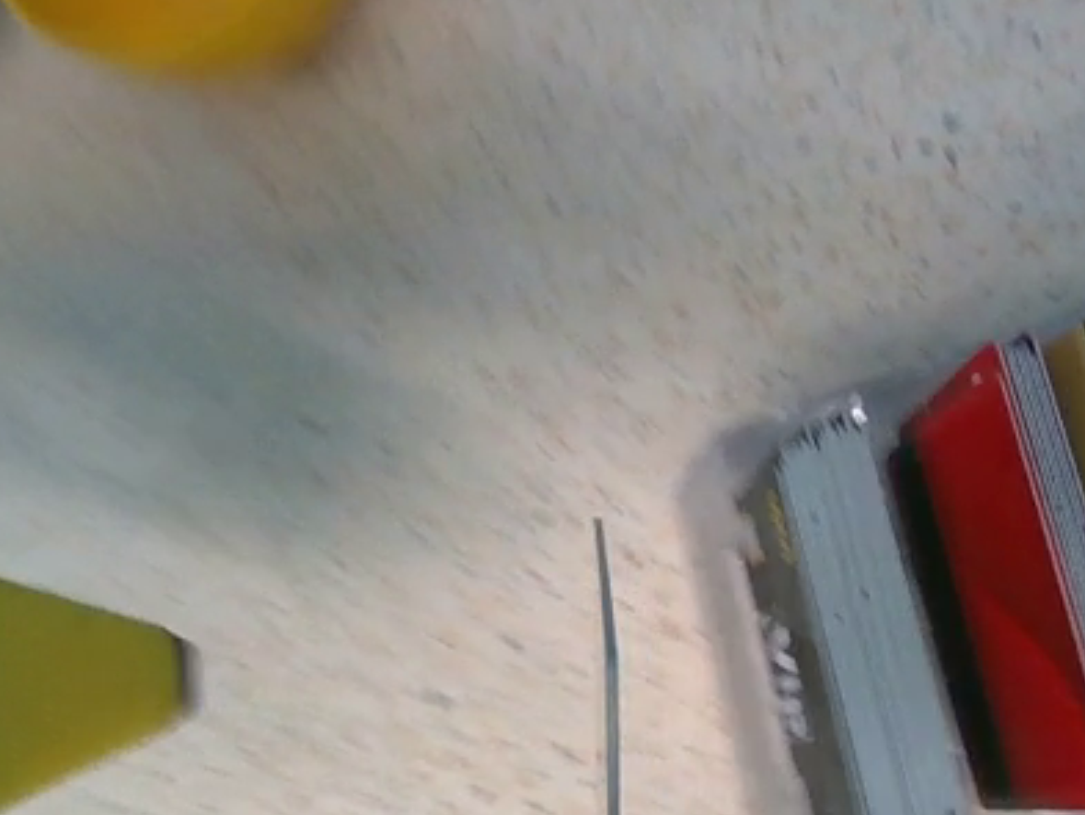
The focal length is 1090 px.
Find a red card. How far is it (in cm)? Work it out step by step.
Pixel: (967, 440)
Opposite edges: (951, 383), (1070, 808)
Span in the image = √((1070 − 951)² + (808 − 383)²) = 441 px
Actual span ≈ 8.7 cm
Depth = focal length × actual span ÷ span in the image = 1090 × 8.7 ÷ 441 = 21.5 cm
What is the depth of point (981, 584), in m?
0.22
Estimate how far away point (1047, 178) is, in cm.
27.5
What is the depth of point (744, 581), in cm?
28.3
